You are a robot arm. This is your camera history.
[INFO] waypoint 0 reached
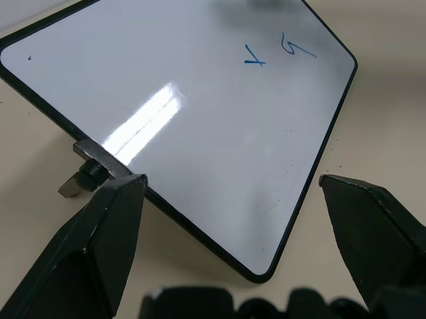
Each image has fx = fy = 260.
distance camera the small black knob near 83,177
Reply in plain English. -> About 122 mm from the camera.
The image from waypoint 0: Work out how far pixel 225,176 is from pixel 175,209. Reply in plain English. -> They're about 38 mm apart.
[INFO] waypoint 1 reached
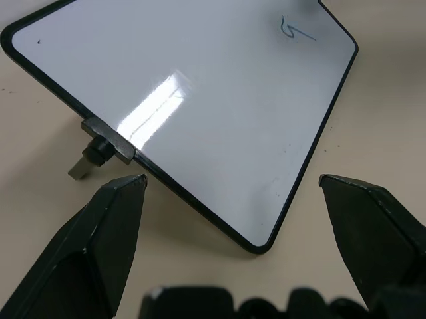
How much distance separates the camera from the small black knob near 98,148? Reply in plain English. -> Roughly 131 mm from the viewpoint.
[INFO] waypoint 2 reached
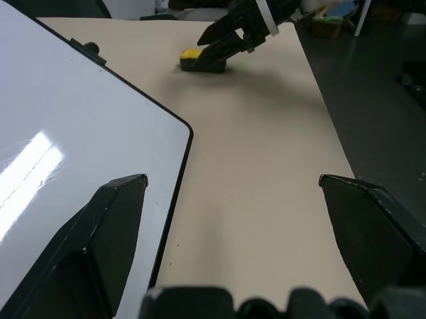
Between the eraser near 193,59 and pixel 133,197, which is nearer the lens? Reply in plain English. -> Pixel 133,197.
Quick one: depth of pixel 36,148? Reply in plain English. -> Pixel 36,148 sits about 157 mm away.
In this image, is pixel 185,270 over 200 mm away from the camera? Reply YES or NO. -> NO
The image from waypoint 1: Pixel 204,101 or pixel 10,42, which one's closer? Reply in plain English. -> Pixel 10,42 is closer.
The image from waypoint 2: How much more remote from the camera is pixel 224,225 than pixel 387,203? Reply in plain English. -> Something like 126 mm.
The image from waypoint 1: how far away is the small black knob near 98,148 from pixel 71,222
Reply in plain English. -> About 73 mm, straight-line.
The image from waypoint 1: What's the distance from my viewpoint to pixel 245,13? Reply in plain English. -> Pixel 245,13 sits about 219 mm away.
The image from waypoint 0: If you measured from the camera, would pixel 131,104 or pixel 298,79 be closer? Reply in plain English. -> Closer: pixel 131,104
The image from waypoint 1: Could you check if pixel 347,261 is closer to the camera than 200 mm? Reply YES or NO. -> YES
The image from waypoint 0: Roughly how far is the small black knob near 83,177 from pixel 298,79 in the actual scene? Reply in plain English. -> About 186 mm.
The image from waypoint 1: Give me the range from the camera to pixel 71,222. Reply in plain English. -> 65 mm from the camera.
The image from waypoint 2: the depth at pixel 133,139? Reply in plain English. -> It's about 208 mm away.
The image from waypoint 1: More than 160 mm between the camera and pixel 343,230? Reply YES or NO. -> NO
